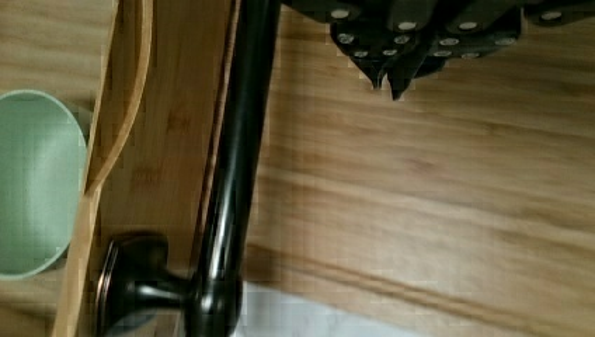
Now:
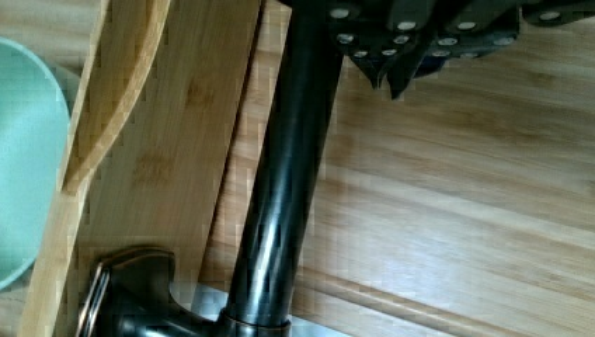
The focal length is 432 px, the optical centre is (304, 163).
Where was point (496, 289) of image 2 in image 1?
[356, 245]
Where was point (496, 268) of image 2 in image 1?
[355, 230]
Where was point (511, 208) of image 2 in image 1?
[365, 185]
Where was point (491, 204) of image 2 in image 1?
[351, 183]
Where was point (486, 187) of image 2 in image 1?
[347, 171]
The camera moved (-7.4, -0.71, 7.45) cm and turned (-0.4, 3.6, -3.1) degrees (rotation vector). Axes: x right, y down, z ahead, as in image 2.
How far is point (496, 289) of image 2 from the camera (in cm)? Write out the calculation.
Match in image 1: (356, 245)
Lens distortion: small
Without the rotation = (356, 245) rotated by (0.4, -3.6, 3.1) degrees = (324, 243)
Parallax in x = 324 - 496 = -172 px
Pixels from centre = 324 - 304 = 20 px
Depth = (focal length * move right - pixels from centre * move ahead) / parallax = (432 * (-7.4) - 20 * 7.45) / (-172) = (-3196.8 - 149) / (-172) = -3345.8 / (-172) = 19.5 cm
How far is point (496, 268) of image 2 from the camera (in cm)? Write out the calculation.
Match in image 1: (355, 230)
Lens distortion: small
Without the rotation = (355, 230) rotated by (0.4, -3.6, 3.1) degrees = (324, 228)
Parallax in x = 324 - 496 = -172 px
Pixels from centre = 324 - 304 = 20 px
Depth = (focal length * move right - pixels from centre * move ahead) / parallax = (432 * (-7.4) - 20 * 7.45) / (-172) = (-3196.8 - 149) / (-172) = -3345.8 / (-172) = 19.5 cm
